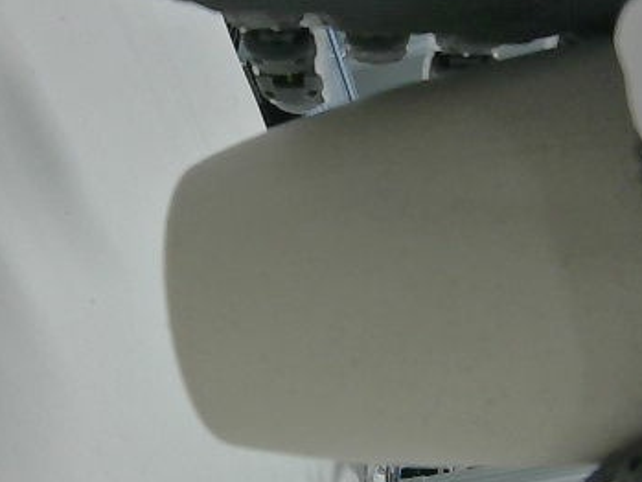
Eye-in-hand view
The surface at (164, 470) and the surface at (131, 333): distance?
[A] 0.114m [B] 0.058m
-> B
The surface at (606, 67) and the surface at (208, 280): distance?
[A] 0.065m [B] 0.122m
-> A
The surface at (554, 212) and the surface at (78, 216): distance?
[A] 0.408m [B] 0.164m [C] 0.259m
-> C
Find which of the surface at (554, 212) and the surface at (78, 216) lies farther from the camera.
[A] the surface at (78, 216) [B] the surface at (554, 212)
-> A
